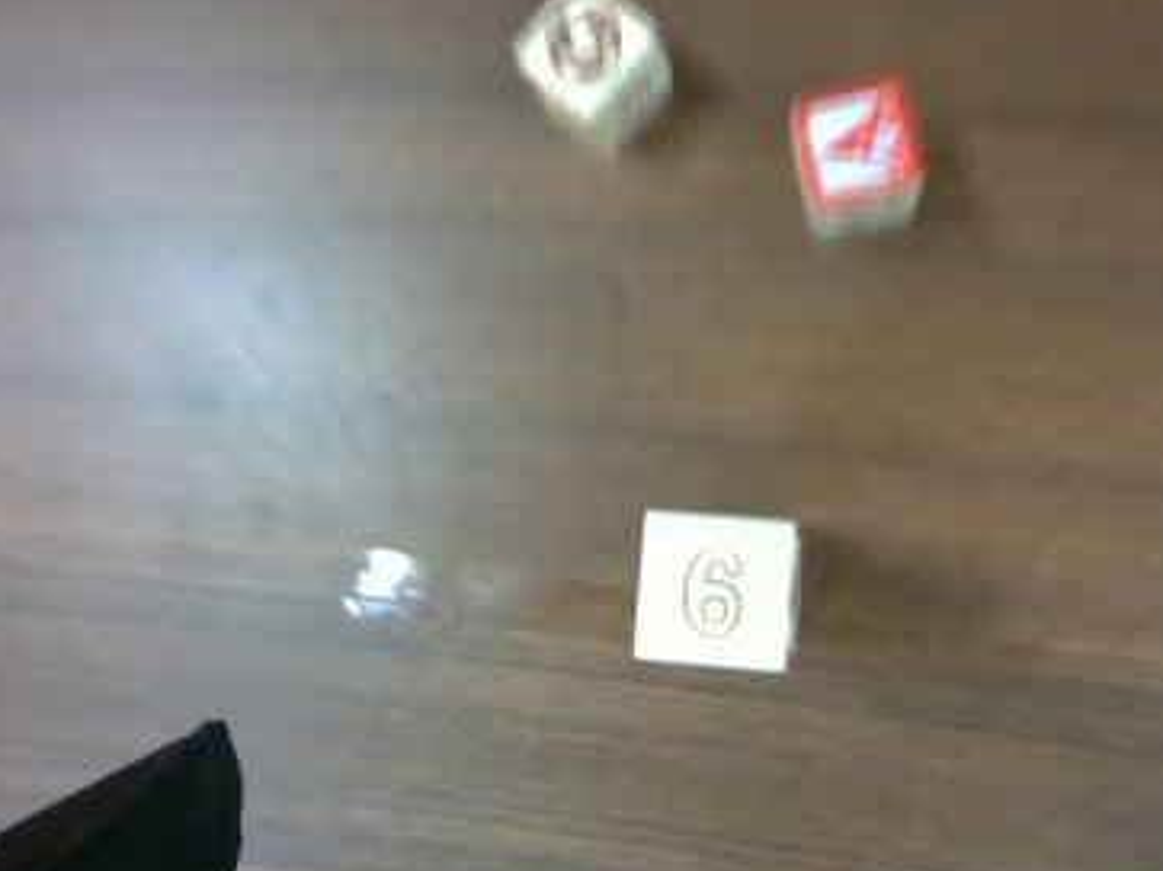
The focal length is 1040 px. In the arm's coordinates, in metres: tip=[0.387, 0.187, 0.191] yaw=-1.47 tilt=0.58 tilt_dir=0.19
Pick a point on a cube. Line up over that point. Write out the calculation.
Cube: at (719, 590)
Where the gripper would land: (777, 671)
Error right in the picture ≈ -0.012 m
Error up in the picture ≈ 0.015 m
Picture right, in the arm's axes = (cos(yaw), sin(yaw)) = (cos(-1.47), sin(-1.47)) = (0.101, -0.995)
Picture up, in the arm's axes = (-sin(yaw), cos(yaw)) = (0.995, 0.101)
Move = error right * picture right + error up * picture up = -0.012 * (0.101, -0.995) + 0.015 * (0.995, 0.101) = (0.014, 0.013) m
Goal = tip + move = (0.387, 0.187) + (0.014, 0.013) = (0.401, 0.200) m
Distance to move = sqrt(0.014^2 + 0.013^2) = 0.019 m
Already lined up (within 0.02 m)? 0.019 < 0.02, so yes
